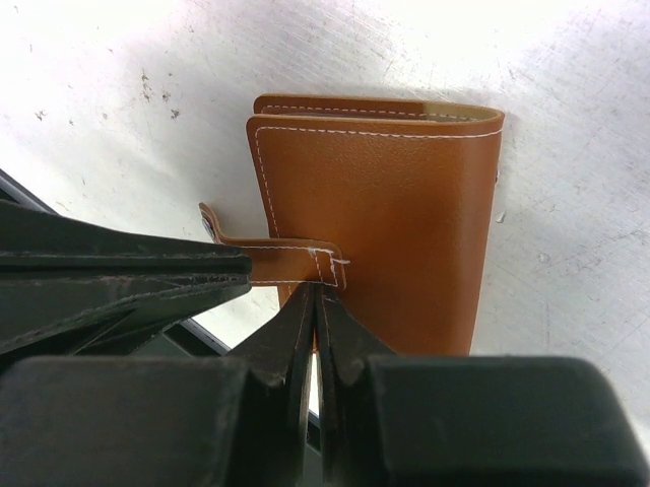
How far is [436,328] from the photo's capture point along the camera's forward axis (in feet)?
0.43

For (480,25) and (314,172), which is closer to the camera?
(480,25)

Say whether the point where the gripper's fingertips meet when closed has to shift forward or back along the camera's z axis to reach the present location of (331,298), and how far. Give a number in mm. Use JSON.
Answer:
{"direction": "back", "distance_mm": 22}

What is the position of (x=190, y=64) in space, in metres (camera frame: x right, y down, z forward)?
(-0.049, -0.066, 0.148)

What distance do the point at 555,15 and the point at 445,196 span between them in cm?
4.8

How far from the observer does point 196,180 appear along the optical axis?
0.17 m

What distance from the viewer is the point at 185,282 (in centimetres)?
10.8

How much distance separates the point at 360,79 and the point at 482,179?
0.157ft

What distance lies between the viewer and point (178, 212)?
19.0 cm

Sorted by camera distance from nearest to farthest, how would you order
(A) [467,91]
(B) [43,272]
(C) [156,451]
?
1. (C) [156,451]
2. (B) [43,272]
3. (A) [467,91]

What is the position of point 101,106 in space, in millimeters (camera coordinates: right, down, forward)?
(-102, -63, 182)

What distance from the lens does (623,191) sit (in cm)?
10.2

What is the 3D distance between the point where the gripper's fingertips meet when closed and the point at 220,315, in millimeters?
84

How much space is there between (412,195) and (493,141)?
24 mm

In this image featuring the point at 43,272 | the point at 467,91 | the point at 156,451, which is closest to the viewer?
the point at 156,451

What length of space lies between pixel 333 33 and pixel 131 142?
11.3cm

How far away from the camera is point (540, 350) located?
13.3 centimetres

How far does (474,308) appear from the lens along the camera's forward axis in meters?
0.13

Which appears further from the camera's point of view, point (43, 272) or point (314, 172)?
point (314, 172)

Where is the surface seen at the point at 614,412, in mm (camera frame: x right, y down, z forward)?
(23, 13, 31)

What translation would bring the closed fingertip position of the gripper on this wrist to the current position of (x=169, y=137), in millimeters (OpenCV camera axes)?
(-63, -64, 21)

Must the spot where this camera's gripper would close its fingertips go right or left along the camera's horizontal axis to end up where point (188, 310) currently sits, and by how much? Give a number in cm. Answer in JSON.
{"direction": "left", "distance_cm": 3.9}

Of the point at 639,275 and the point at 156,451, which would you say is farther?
the point at 639,275

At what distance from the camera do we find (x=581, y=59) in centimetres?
9.4

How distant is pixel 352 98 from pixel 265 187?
0.04m

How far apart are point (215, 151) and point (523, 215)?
0.12m

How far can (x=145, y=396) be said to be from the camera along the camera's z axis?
3.1 cm
